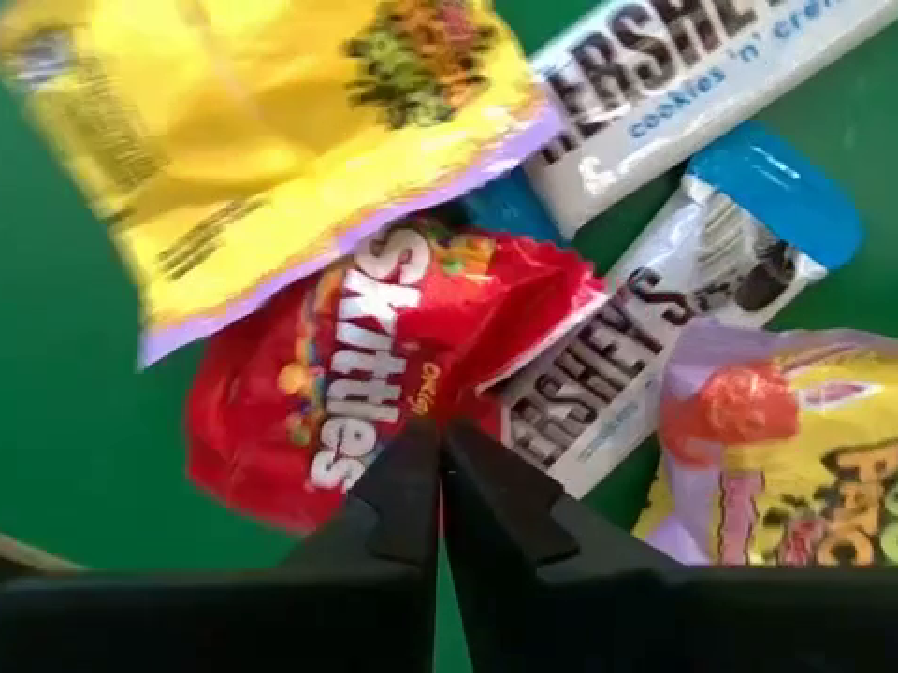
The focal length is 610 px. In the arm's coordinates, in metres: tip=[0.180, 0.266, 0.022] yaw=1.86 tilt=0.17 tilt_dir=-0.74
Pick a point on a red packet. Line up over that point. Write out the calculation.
Red packet: pixel (341, 395)
Where the gripper would land: (450, 383)
Gap right in the image ≈ -0.018 m
Gap up in the image ≈ 0.009 m
Image right, in the arm's axes = (cos(yaw), sin(yaw)) = (cos(1.86), sin(1.86)) = (-0.285, 0.958)
Image up, in the arm's axes = (-sin(yaw), cos(yaw)) = (-0.958, -0.285)
Move = gap right × image right + gap up × image up = -0.018 × (-0.285, 0.958) + 0.009 × (-0.958, -0.285) = (-0.003, -0.020) m
Goal = tip + move = (0.180, 0.266) + (-0.003, -0.020) = (0.177, 0.246) m
Distance to move = √((-0.003)² + (-0.020)²) = 0.02022 m
Lined up before moving (within 0.02 m)? 0.02022 ≥ 0.02, so no
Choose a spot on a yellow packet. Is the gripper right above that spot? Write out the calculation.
Yellow packet: pixel (266, 139)
Where the gripper would land: (450, 383)
Gap right in the image ≈ -0.033 m
Gap up in the image ≈ 0.050 m
Image right, in the arm's axes = (cos(yaw), sin(yaw)) = (cos(1.86), sin(1.86)) = (-0.285, 0.958)
Image up, in the arm's axes = (-sin(yaw), cos(yaw)) = (-0.958, -0.285)
Move = gap right × image right + gap up × image up = -0.033 × (-0.285, 0.958) + 0.050 × (-0.958, -0.285) = (-0.038, -0.046) m
Goal = tip + move = (0.180, 0.266) + (-0.038, -0.046) = (0.142, 0.220) m
Distance to move = √((-0.038)² + (-0.046)²) = 0.060 m
Lined up (within 0.02 m)? 0.060 ≥ 0.02, so no
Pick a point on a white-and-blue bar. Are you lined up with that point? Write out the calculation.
White-and-blue bar: pixel (713, 66)
Where the gripper would land: (450, 383)
Gap right in the image ≈ 0.039 m
Gap up in the image ≈ 0.061 m
Image right, in the arm's axes = (cos(yaw), sin(yaw)) = (cos(1.86), sin(1.86)) = (-0.285, 0.958)
Image up, in the arm's axes = (-sin(yaw), cos(yaw)) = (-0.958, -0.285)
Move = gap right × image right + gap up × image up = 0.039 × (-0.285, 0.958) + 0.061 × (-0.958, -0.285) = (-0.070, 0.020) m
Goal = tip + move = (0.180, 0.266) + (-0.070, 0.020) = (0.110, 0.286) m
Distance to move = √((-0.070)² + 0.020²) = 0.073 m
Lined up (within 0.02 m)? 0.073 ≥ 0.02, so no
